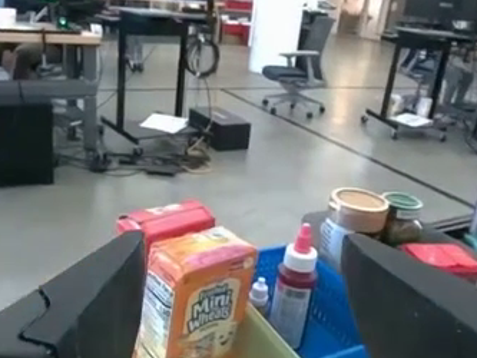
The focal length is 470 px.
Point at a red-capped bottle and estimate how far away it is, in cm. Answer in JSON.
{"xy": [295, 281], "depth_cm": 39.9}
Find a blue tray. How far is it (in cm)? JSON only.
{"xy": [334, 337], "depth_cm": 43.8}
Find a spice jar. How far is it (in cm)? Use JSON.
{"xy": [404, 225], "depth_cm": 48.4}
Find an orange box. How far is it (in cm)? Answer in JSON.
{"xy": [204, 261], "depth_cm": 32.6}
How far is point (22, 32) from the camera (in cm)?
251.3
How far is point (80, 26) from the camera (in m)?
2.89
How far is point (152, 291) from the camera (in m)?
0.34
